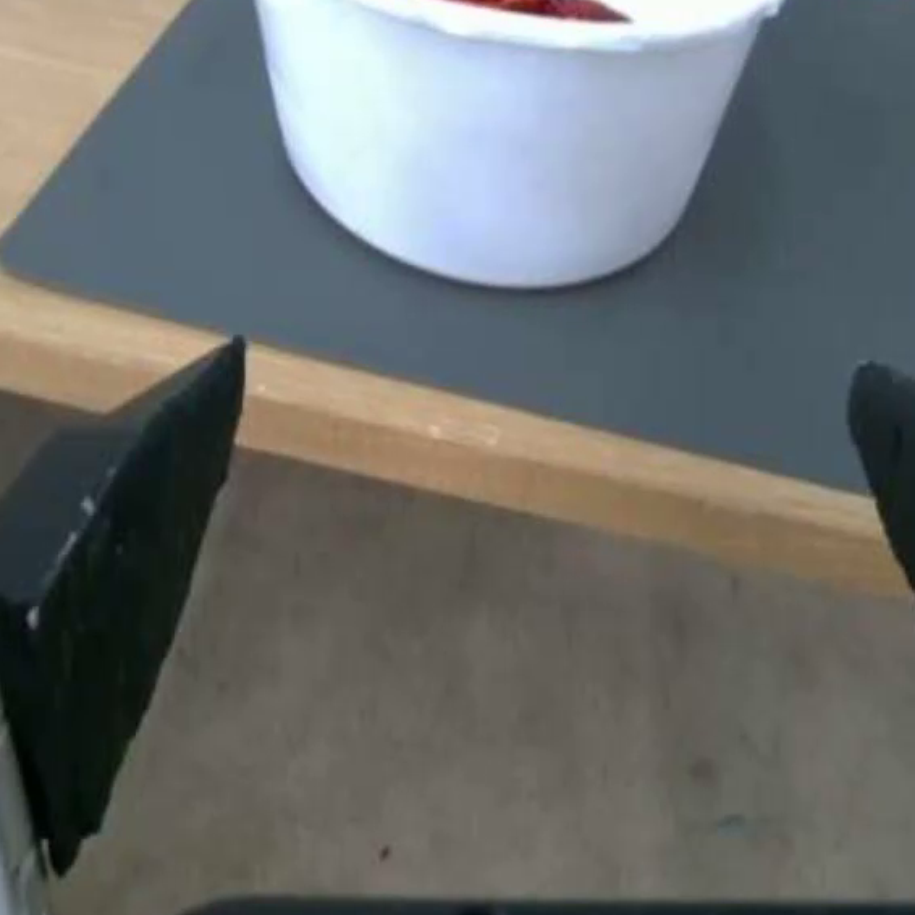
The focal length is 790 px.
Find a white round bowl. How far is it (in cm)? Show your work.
Pixel: (503, 149)
Opposite edges: (264, 45), (750, 45)
Size in the image = 750 - 264 = 486 px
Actual size ≈ 18.2 cm
Distance from the camera = focal length × actual size / size in the image = 790 × 18.2 / 486 = 29.6 cm
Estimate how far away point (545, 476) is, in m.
0.277
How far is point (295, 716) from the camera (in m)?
1.099
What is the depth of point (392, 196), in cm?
30.1
